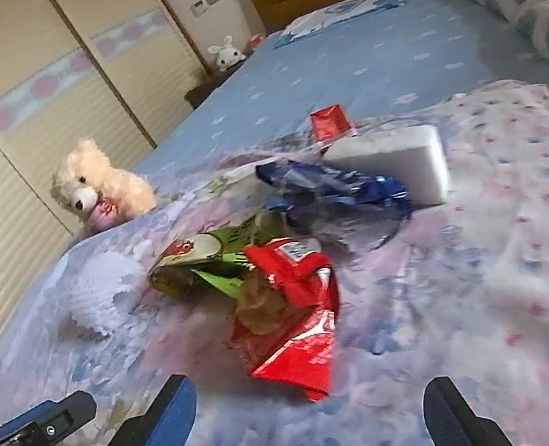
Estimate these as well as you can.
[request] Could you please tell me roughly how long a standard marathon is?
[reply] About 42.2 kilometres.
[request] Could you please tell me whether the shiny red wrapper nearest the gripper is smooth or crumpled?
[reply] It is crumpled.
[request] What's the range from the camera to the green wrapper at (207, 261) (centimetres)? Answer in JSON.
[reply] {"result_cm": 27.3}
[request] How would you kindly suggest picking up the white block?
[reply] Please grip it gently by its opposite sides so that it isn't dented or crushed.
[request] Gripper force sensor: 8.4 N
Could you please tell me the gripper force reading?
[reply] It is 8.4 N.
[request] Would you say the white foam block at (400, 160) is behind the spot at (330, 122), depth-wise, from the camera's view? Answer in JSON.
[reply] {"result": false}
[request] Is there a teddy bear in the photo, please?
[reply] Yes, there is a teddy bear on the left side.
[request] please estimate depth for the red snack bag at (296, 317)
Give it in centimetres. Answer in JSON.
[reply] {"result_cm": 18.0}
